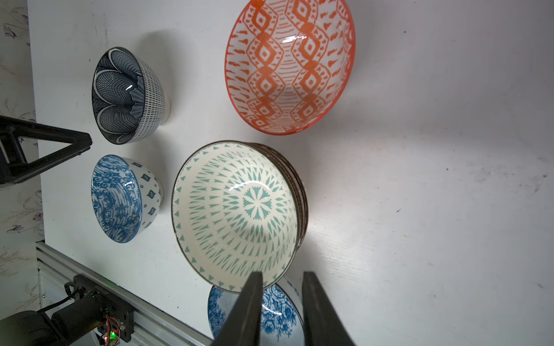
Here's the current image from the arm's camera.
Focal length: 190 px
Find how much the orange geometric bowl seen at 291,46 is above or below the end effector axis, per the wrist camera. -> up by 11 cm
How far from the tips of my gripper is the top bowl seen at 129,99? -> 33 cm
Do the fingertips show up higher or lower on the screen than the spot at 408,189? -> lower
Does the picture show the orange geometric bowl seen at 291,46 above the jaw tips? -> yes
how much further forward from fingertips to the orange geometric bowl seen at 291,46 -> 17 cm
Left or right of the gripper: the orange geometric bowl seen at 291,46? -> right
